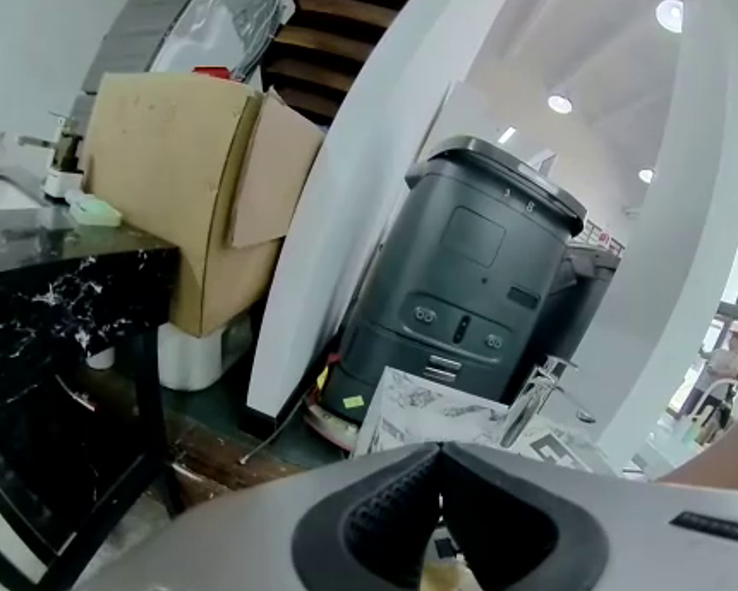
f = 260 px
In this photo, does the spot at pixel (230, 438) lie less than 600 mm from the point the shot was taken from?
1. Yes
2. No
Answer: 2. No
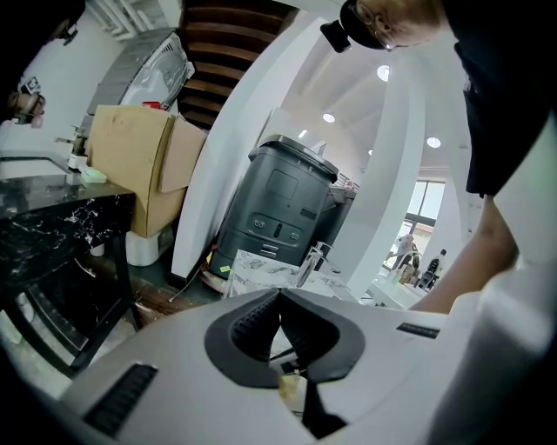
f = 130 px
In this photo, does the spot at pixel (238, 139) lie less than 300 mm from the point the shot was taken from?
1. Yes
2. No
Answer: 2. No
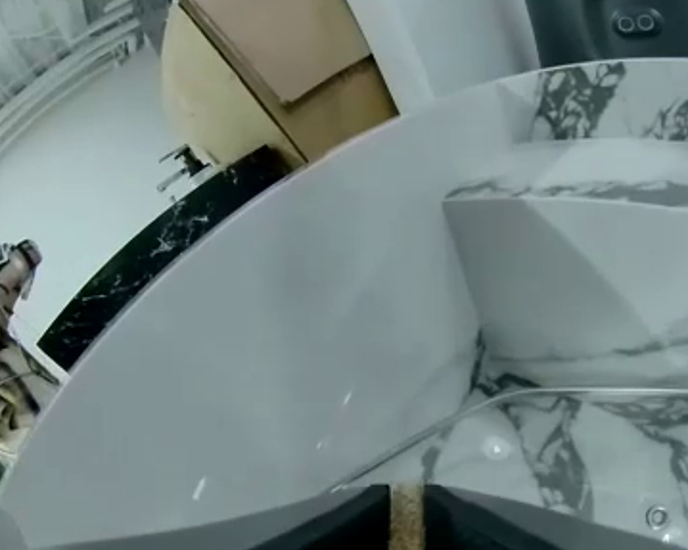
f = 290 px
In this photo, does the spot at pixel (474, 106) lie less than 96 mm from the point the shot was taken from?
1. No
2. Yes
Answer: 1. No
